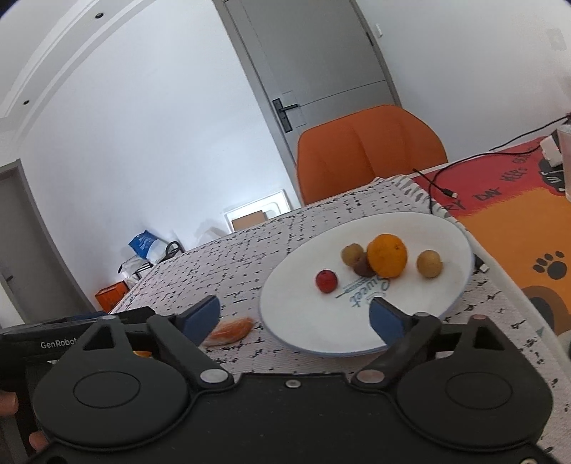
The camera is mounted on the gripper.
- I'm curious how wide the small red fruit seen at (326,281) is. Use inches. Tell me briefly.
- The small red fruit seen at (326,281) has a width of 0.9 inches.
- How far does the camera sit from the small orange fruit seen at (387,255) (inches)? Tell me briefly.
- Measured from the camera, the small orange fruit seen at (387,255) is 9.5 inches away.
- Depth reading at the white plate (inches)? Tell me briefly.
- Seen from the camera, the white plate lies at a depth of 9.7 inches.
